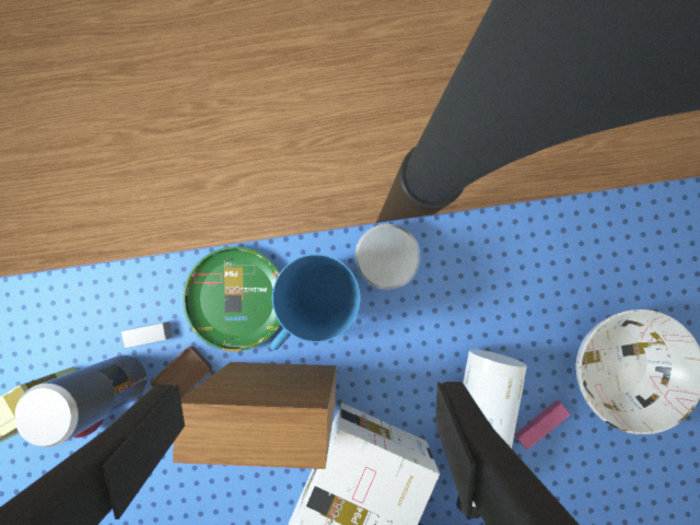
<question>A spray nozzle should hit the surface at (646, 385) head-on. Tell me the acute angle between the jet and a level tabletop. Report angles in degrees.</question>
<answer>approx. 44°</answer>
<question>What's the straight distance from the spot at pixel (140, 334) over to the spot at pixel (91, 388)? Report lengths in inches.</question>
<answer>approx. 4 inches</answer>
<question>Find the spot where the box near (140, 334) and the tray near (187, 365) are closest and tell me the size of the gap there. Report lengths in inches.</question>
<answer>approx. 1 inch</answer>
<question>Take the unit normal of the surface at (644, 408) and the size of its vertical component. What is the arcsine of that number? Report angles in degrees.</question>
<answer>approx. 38°</answer>
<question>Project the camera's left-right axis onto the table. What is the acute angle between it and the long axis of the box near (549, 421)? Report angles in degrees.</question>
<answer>approx. 39°</answer>
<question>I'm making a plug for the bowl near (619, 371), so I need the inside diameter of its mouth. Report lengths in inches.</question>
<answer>approx. 6 inches</answer>
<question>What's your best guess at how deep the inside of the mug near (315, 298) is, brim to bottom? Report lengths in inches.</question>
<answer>approx. 5 inches</answer>
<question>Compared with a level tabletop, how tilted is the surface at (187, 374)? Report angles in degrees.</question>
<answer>approx. 0°</answer>
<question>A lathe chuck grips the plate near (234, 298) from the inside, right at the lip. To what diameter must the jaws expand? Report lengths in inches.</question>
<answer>approx. 5 inches</answer>
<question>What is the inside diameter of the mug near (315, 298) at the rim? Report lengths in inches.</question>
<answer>approx. 3 inches</answer>
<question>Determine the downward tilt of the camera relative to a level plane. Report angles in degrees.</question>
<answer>approx. 89°</answer>
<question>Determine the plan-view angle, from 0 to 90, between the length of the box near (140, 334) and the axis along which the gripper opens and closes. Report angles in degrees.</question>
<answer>approx. 11°</answer>
